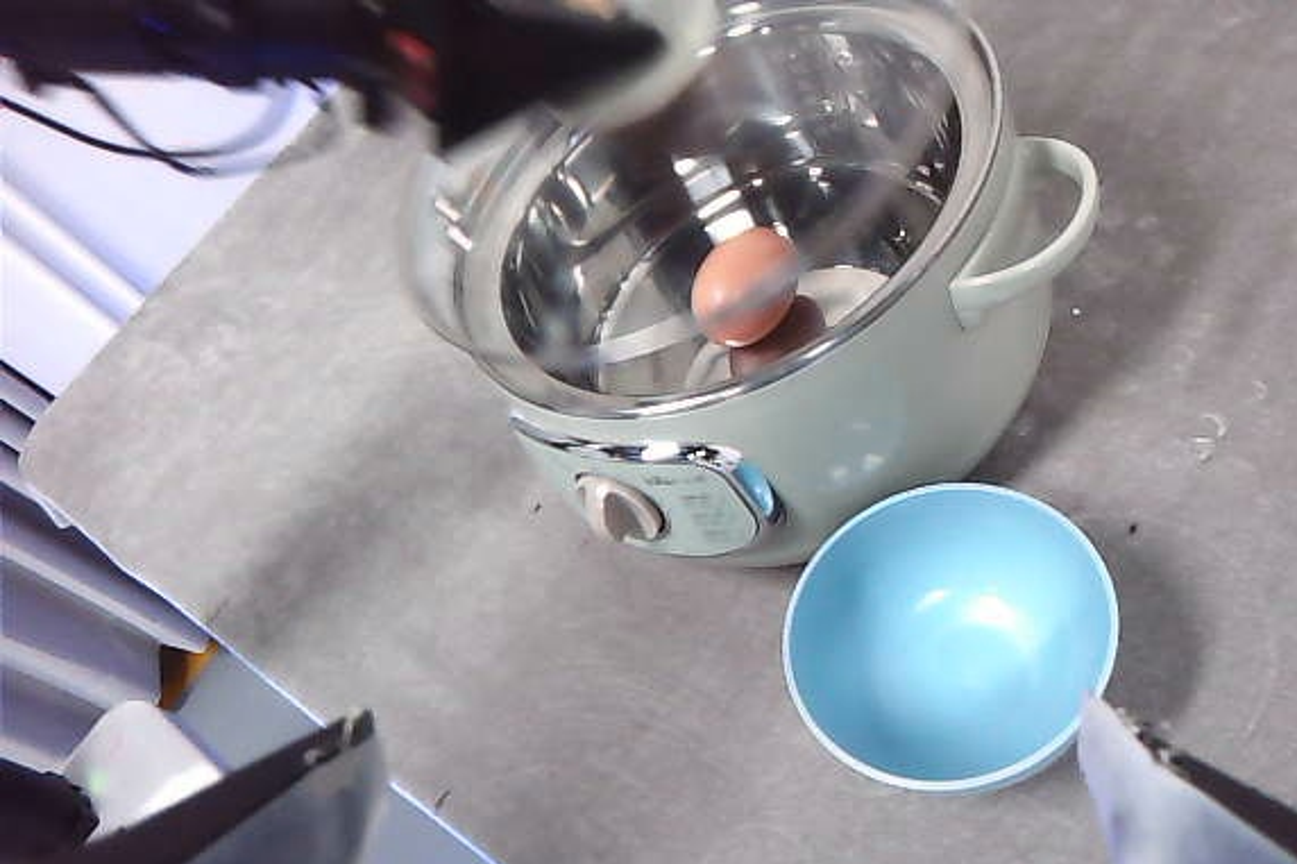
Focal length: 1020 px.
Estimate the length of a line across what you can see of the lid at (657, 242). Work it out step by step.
Real size ≈ 22.9 cm
Endpoints: (471, 349), (989, 55)
Apparent size = √((989 − 471)² + (349 − 55)²) = 596 px
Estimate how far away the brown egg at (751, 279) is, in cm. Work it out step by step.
Real size ≈ 5.4 cm
Endpoints: (703, 328), (788, 243)
Apparent size = √((788 − 703)² + (328 − 243)²) = 120 px
Depth = focal length × real size / apparent size = 1020 × 5.4 / 120 = 45.9 cm
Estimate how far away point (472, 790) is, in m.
0.471
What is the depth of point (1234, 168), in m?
0.484
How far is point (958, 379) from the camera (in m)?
0.382
